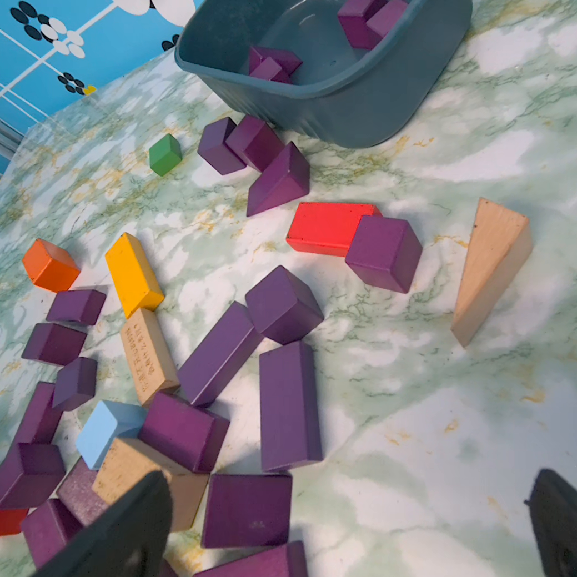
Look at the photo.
* **camera depth of the red block at [325, 225]:** 24 cm
* **the red block at [325, 225] left/right from fingers:** left: 1 cm
* **hand-cam up/down offset from the gripper's centerline to the red block at [325, 225]:** up: 1 cm
* **the tan block at [150, 364] lateral offset from jaws:** left: 13 cm
* **finger-to-purple brick at [291, 447] gap:** 10 cm
